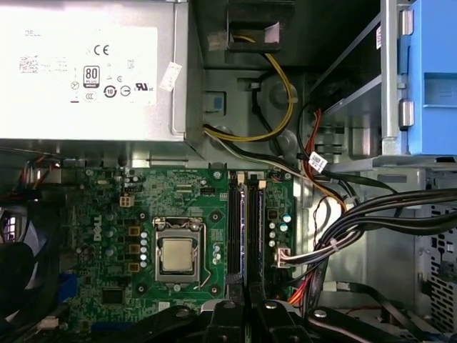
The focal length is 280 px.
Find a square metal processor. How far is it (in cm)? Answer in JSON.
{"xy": [176, 249], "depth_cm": 28.4}
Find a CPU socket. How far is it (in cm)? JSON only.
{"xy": [178, 234], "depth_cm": 28.5}
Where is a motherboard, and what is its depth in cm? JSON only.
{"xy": [148, 230], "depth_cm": 28.9}
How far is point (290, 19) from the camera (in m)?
0.154
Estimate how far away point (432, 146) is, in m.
0.140
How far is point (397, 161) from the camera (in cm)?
16.8
